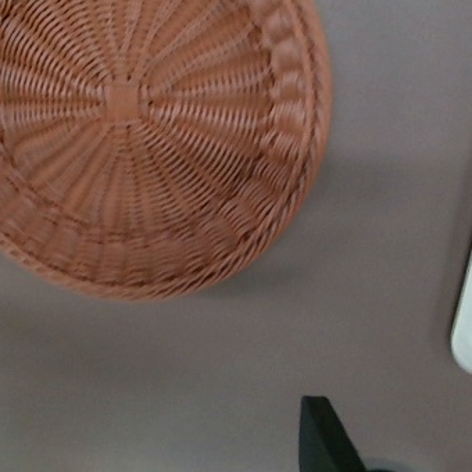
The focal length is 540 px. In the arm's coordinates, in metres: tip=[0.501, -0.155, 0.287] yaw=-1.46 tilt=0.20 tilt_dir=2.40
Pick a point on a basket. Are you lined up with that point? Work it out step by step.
Basket: at (120, 97)
Where the gripper would land: (221, 193)
Offset right in the picture ≈ -0.077 m
Offset up in the picture ≈ 0.074 m
Picture right, in the arm's axes = (cos(yaw), sin(yaw)) = (cos(-1.46), sin(-1.46)) = (0.111, -0.994)
Picture up, in the arm's axes = (-sin(yaw), cos(yaw)) = (0.994, 0.111)
Move = offset right × picture right + offset up × picture up = -0.077 × (0.111, -0.994) + 0.074 × (0.994, 0.111) = (0.065, 0.085) m
New position = tip + move = (0.501, -0.155) + (0.065, 0.085) = (0.566, -0.070) m
Distance to move = √(0.065² + 0.085²) = 0.107 m
Lined up (within 0.02 m)? 0.107 ≥ 0.02, so no
